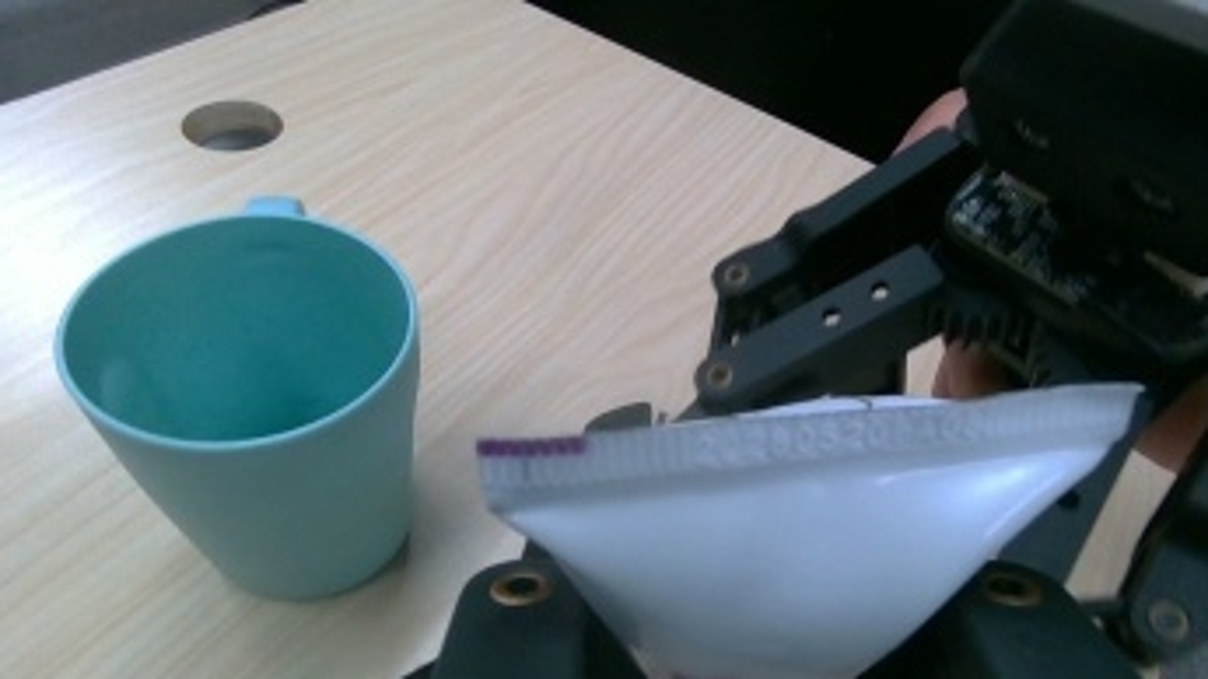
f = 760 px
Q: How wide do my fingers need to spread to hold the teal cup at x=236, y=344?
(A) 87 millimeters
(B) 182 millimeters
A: (A) 87 millimeters
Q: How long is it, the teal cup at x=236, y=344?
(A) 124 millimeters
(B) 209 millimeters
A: (A) 124 millimeters
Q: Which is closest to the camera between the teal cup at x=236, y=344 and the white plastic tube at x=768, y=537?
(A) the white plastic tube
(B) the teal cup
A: (A) the white plastic tube
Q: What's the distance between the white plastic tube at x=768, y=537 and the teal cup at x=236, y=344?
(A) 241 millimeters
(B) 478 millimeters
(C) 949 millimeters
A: (A) 241 millimeters
